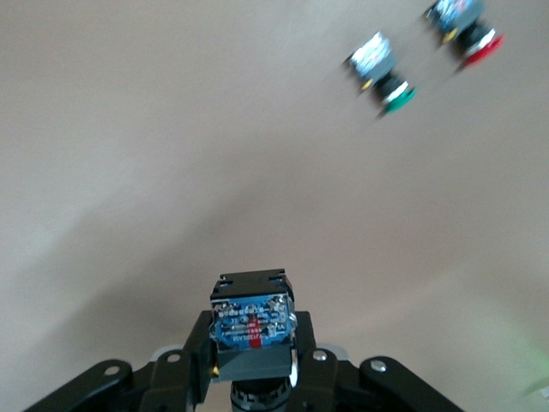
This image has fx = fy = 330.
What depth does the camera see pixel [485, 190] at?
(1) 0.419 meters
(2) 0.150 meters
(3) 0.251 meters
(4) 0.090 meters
(1) 0.419 meters
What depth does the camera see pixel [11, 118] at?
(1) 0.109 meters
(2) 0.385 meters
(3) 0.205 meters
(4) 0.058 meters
(2) 0.385 meters
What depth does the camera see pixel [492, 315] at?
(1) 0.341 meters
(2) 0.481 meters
(2) 0.481 meters
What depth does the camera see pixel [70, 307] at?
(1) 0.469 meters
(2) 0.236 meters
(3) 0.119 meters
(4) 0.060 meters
(1) 0.469 meters
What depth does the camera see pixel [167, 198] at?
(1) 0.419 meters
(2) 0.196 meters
(1) 0.419 meters
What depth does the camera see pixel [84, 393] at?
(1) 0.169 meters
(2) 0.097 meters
(2) 0.097 meters
